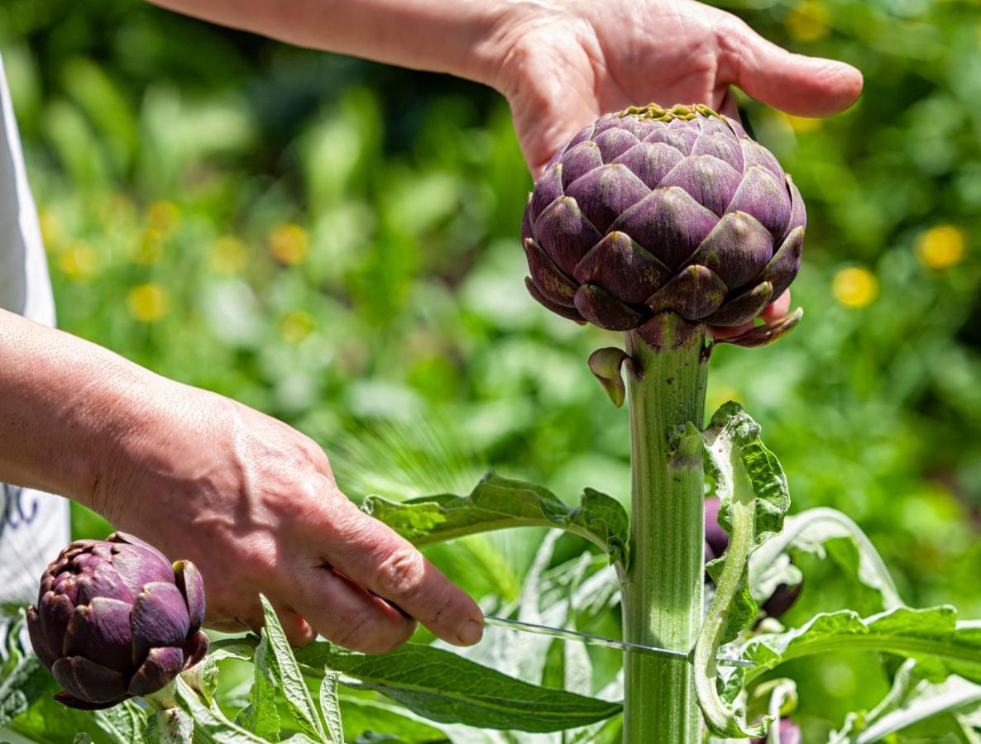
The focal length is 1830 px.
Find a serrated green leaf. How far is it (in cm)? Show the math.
Pixel: (455, 689)
Edge pixels: (296, 653), (614, 715)
Size in the image = √((614 − 296)² + (715 − 653)²) = 324 px
Actual size ≈ 13.2 cm
Distance = focal length × actual size / size in the image = 1830 × 13.2 / 324 = 74.6 cm
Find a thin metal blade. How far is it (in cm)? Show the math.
Pixel: (601, 640)
Edge pixels: (484, 618), (753, 665)
Size in the image = √((753 − 484)² + (665 − 618)²) = 273 px
Actual size ≈ 11.5 cm
Distance = focal length × actual size / size in the image = 1830 × 11.5 / 273 = 77.1 cm
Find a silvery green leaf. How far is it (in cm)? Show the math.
Pixel: (747, 532)
Edge pixels: (720, 735), (747, 415)
Size in the image = √((747 − 720)² + (735 − 415)²) = 321 px
Actual size ≈ 12.0 cm
Distance = focal length × actual size / size in the image = 1830 × 12.0 / 321 = 68.4 cm
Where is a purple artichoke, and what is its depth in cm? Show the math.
Pixel: (662, 221)
Edge pixels: (521, 231), (806, 214)
Size in the image = √((806 − 521)² + (231 − 214)²) = 286 px
Actual size ≈ 10.7 cm
Distance = focal length × actual size / size in the image = 1830 × 10.7 / 286 = 68.5 cm
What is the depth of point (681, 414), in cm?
71.7
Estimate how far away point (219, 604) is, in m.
0.727
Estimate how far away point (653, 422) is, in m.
0.718
